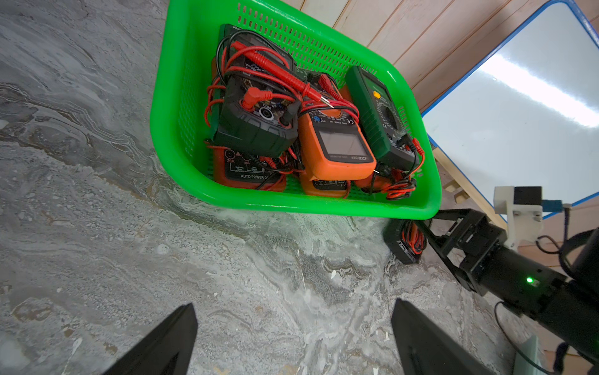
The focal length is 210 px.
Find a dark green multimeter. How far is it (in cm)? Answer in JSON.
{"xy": [381, 124], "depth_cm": 27.9}
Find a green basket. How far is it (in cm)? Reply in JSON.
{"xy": [323, 51], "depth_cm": 32.1}
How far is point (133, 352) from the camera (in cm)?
6.7
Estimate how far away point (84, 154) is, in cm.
21.0
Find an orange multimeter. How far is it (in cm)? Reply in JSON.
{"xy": [236, 171], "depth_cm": 23.5}
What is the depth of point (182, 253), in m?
0.222
